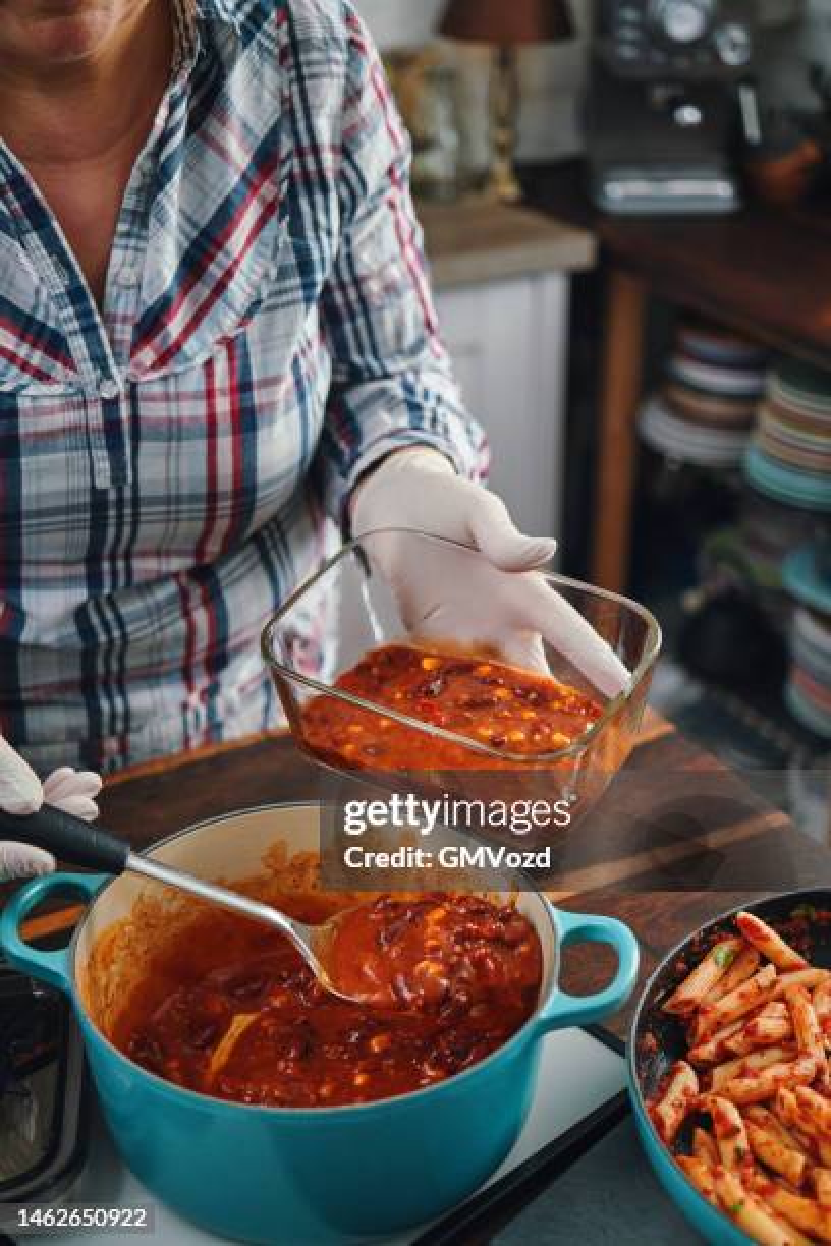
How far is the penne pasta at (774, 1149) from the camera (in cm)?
83.8
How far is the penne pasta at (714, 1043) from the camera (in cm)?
91.5
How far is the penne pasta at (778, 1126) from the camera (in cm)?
86.3
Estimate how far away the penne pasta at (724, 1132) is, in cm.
84.5
